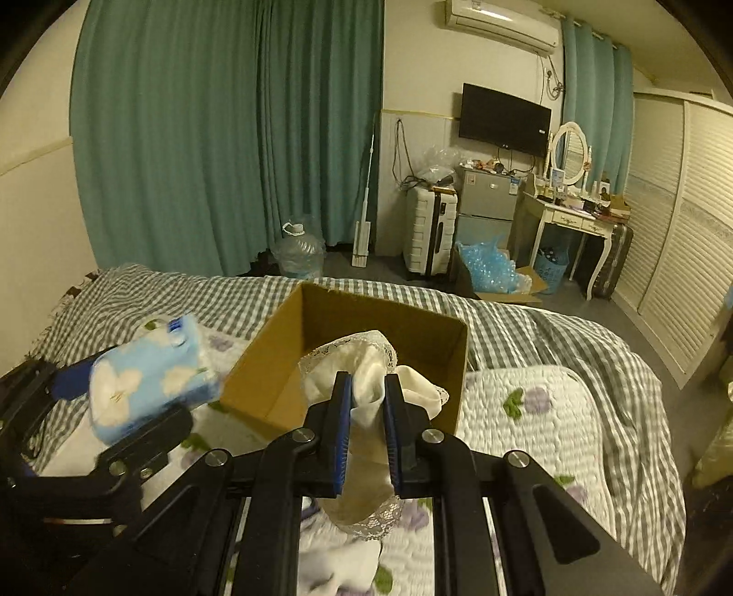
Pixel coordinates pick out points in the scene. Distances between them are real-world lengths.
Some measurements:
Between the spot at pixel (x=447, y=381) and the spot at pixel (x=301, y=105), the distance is 219 centimeters.
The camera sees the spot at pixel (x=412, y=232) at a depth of 181 centimeters.
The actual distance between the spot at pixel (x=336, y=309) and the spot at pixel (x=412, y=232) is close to 157 centimeters.
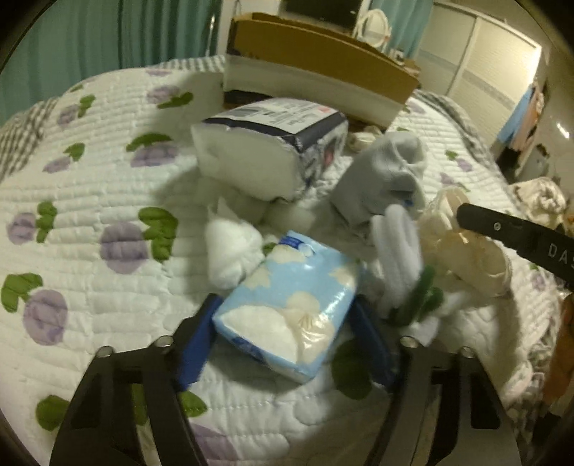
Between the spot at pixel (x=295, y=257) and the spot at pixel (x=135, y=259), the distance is 11 centimeters.
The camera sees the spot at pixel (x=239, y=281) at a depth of 12 centimeters.
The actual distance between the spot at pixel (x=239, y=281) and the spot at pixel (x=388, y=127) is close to 27 centimeters.
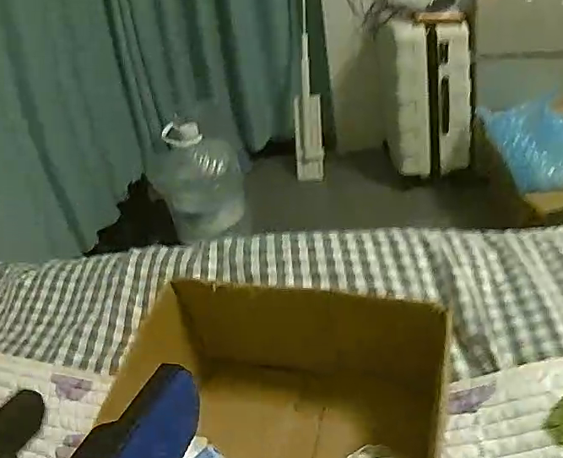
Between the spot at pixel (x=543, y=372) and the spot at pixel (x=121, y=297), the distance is 45 centimeters.
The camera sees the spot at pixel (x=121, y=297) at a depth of 59 centimeters.
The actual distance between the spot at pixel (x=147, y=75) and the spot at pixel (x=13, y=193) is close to 97 centimeters.
